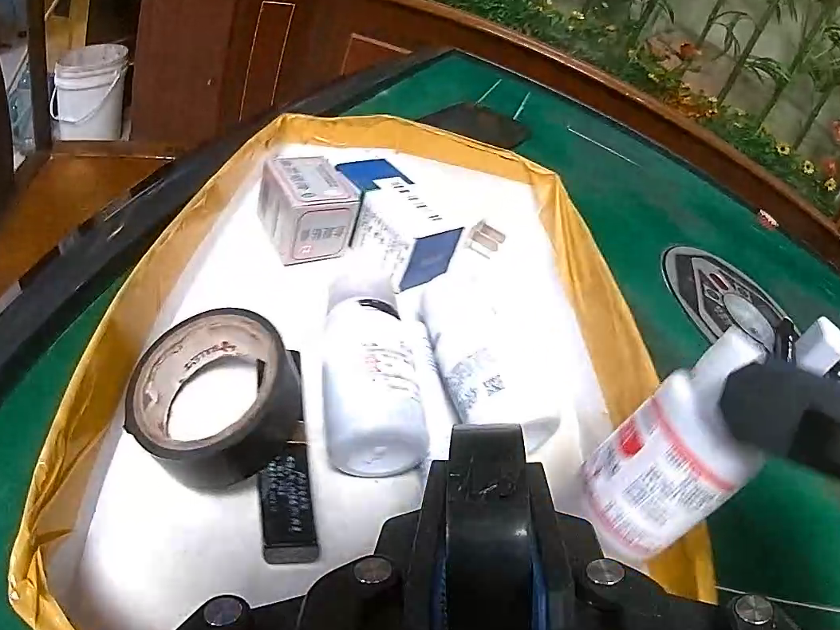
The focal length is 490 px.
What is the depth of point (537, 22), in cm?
113.8
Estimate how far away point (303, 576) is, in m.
0.13
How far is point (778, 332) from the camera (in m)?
0.40
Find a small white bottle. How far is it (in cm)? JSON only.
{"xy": [376, 429], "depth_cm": 14.1}
